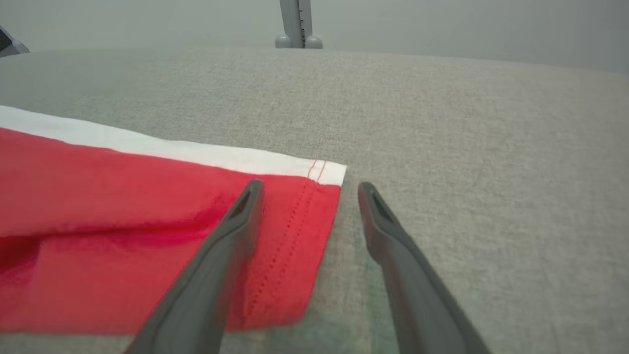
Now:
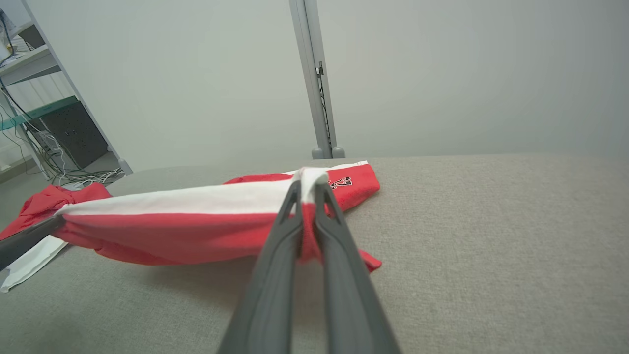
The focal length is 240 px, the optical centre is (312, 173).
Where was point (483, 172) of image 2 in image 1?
[573, 100]
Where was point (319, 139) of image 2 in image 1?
[286, 23]
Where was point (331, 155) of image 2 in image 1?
[303, 46]
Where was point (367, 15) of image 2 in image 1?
out of view
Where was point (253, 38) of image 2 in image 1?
out of view
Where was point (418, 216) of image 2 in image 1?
[460, 196]
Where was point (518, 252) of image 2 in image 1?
out of view
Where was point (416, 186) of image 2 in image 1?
[450, 116]
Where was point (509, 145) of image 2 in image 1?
[551, 62]
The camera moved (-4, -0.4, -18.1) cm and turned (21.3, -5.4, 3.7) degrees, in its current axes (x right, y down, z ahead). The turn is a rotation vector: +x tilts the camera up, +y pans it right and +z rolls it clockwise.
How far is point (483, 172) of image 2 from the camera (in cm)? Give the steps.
Match in image 1: (573, 100)
Lens distortion: too large to triangulate
Depth by eye ≈ 34.0 cm
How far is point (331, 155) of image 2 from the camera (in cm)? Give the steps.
Match in image 1: (303, 46)
Lens distortion: small
Corrected for the turn = (303, 46) rotated by (-21.3, 5.4, -3.7) degrees = (321, 145)
Parallax in x = 321 - 331 = -10 px
Pixels from centre = 321 - 312 = 9 px
Depth = (focal length · move right - pixels from centre · move ahead) / parallax = (240 · (-4) - 9 · (-18.1)) / (-10) = (-960 - (-162.9)) / (-10) = -797.1 / (-10) = 79.7 cm
